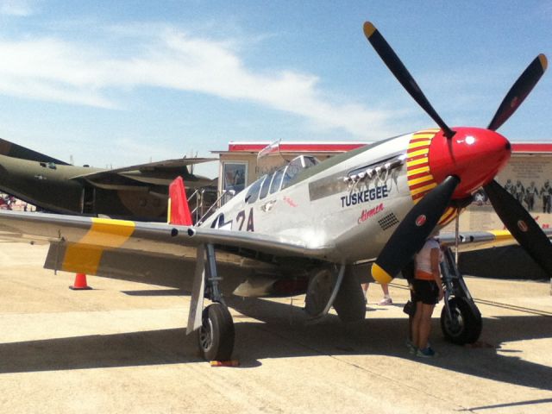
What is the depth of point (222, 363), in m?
4.898
